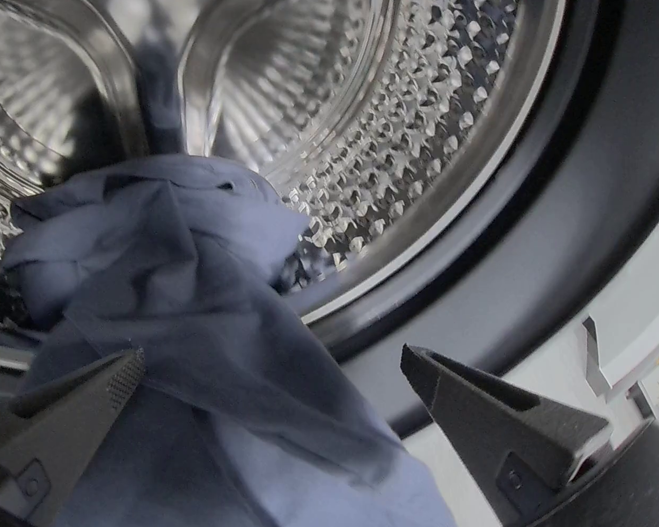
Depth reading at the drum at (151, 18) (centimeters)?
13 centimetres
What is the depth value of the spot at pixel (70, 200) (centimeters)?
15 centimetres
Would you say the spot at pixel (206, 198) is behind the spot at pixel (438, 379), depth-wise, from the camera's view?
yes
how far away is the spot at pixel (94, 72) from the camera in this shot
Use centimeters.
14 centimetres
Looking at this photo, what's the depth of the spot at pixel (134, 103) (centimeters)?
18 centimetres
